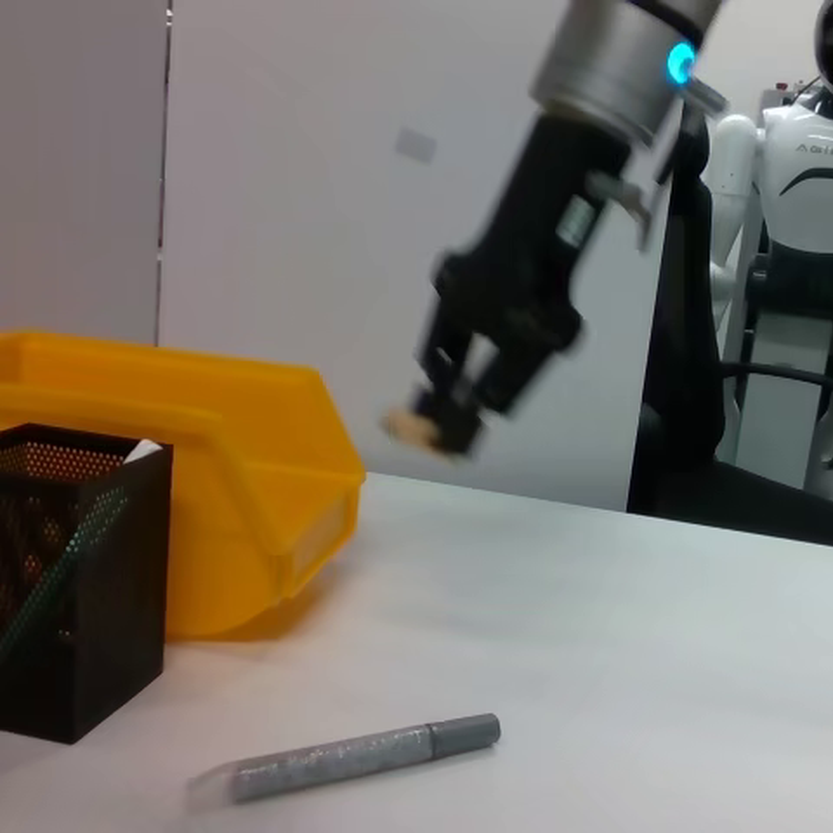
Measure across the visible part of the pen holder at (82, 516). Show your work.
Actual size ≈ 13.0 cm
Edges: (85, 434), (85, 733)
Size in the image = 733 - 434 = 299 px
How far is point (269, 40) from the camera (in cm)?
80.7
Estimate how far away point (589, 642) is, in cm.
57.6
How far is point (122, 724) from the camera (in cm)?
44.7
